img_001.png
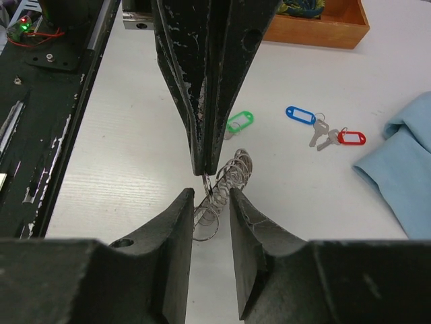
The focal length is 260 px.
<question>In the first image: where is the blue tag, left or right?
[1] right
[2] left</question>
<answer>1</answer>
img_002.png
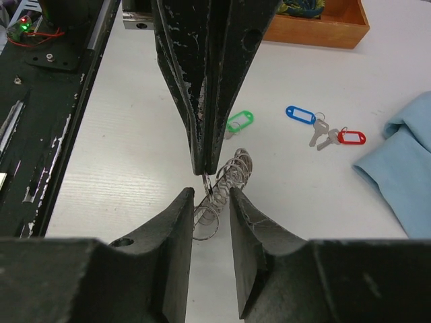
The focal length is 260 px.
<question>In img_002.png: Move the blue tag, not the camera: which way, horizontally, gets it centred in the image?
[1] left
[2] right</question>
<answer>1</answer>
